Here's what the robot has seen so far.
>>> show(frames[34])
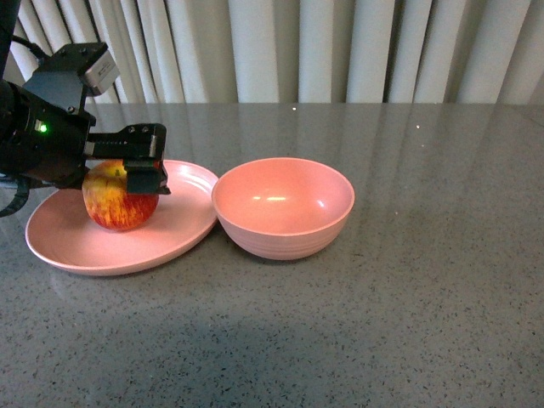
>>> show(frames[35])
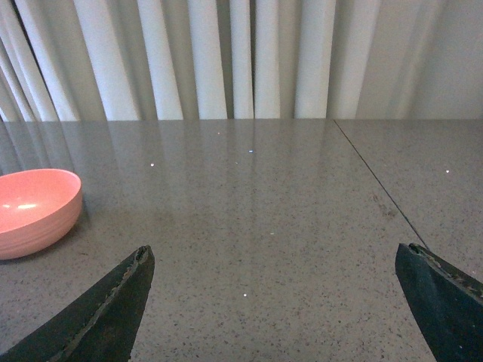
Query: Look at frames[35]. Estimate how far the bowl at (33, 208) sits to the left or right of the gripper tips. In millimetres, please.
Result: 273 to the left
